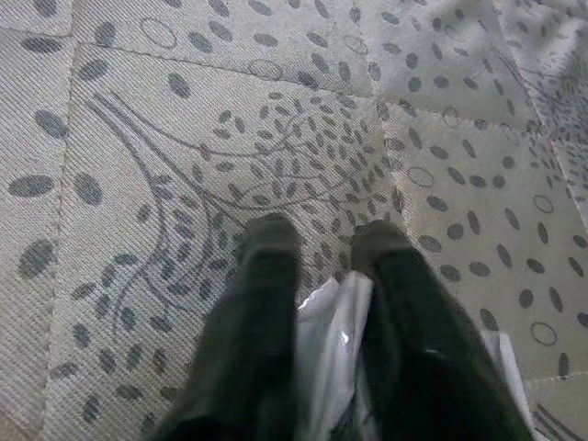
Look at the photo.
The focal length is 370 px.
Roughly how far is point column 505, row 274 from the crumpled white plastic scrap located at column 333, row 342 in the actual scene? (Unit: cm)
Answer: 7.9 centimeters
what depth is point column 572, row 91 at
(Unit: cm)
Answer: 19.4 centimeters
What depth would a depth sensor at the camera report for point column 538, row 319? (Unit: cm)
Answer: 12.2 centimeters
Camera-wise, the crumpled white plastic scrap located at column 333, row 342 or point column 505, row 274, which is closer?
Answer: The crumpled white plastic scrap located at column 333, row 342
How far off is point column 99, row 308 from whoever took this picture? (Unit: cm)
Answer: 7.9 centimeters
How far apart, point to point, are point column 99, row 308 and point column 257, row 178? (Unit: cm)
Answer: 5.0 centimeters
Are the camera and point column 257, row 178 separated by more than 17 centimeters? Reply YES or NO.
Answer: NO
